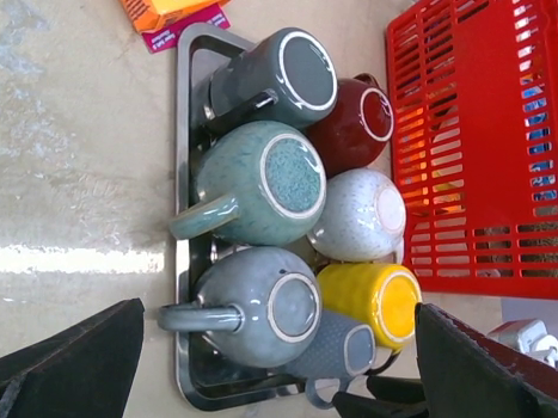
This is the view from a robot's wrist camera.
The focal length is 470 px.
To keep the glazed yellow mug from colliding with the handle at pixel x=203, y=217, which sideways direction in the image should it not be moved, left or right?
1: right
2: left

2

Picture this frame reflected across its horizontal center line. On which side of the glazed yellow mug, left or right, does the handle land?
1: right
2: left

2

